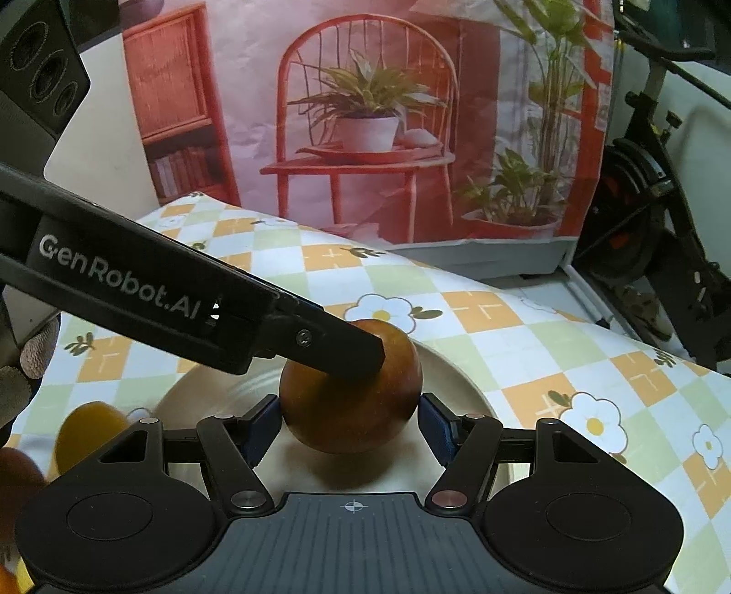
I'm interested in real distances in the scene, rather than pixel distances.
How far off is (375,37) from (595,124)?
25.73 inches

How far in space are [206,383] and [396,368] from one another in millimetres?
132

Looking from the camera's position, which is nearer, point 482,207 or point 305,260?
point 305,260

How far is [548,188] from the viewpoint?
31.83 inches

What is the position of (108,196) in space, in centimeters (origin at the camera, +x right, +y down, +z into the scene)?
(-85.3, -43.1, 91.4)

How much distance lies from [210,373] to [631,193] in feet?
3.735

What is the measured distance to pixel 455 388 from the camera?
18.2cm

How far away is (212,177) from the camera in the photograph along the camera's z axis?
0.693 meters

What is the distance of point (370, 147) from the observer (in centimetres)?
70.9

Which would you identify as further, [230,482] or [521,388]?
[521,388]

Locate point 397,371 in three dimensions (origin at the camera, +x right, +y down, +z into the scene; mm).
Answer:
(16, 19, 123)

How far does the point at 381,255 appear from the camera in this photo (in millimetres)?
346

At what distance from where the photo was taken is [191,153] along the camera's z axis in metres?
0.644

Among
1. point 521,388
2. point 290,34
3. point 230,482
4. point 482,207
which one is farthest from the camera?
point 482,207

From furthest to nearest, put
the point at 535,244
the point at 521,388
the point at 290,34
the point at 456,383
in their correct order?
the point at 535,244 > the point at 290,34 > the point at 521,388 > the point at 456,383

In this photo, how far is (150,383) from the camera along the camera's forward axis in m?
0.223

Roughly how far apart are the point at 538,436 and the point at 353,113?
0.750m

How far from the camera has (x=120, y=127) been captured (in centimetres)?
77.3

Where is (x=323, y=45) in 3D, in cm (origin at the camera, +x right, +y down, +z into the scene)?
(-5.9, -56.3, 53.6)

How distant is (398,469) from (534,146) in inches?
35.38

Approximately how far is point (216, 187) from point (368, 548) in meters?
0.814

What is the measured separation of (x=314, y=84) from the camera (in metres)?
0.595

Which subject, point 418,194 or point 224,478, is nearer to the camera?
point 224,478
